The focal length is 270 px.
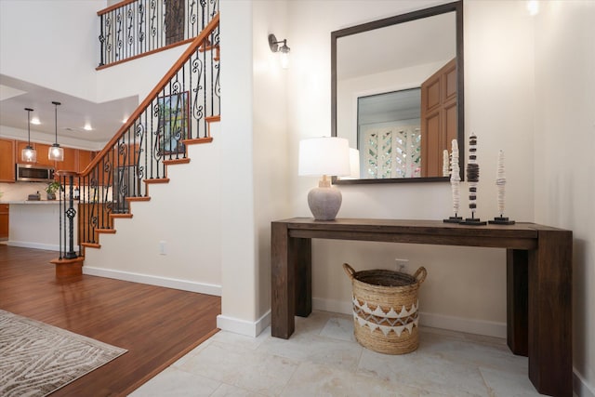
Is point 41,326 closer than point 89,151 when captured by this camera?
Yes

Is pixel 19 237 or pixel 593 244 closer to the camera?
pixel 593 244

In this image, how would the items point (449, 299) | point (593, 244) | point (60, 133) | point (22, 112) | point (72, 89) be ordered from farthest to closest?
point (60, 133), point (22, 112), point (72, 89), point (449, 299), point (593, 244)

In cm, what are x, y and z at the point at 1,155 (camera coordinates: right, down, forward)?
(-642, -93, 593)

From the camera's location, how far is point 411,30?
1970 mm

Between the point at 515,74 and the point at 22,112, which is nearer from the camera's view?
the point at 515,74

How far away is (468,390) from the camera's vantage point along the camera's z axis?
1.29 metres

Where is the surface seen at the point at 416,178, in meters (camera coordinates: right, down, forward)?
(0.85, -0.15, 1.95)

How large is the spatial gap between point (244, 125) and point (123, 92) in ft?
12.0

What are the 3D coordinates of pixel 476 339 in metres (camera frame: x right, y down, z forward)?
(1.16, 0.91, 1.77)

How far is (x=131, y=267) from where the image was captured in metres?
3.11

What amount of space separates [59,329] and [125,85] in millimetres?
3770

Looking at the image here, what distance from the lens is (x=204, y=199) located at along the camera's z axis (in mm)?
2678

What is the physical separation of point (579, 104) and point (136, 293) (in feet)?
11.6

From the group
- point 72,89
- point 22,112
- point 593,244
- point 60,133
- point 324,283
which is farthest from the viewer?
point 60,133

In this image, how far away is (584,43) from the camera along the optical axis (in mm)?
1264

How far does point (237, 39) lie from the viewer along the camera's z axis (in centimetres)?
187

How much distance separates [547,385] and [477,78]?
1755mm

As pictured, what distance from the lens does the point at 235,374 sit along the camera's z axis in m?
1.42

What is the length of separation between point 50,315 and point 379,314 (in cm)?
250

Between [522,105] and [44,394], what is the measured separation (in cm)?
305

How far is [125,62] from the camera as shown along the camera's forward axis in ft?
14.2

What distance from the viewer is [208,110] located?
3834mm
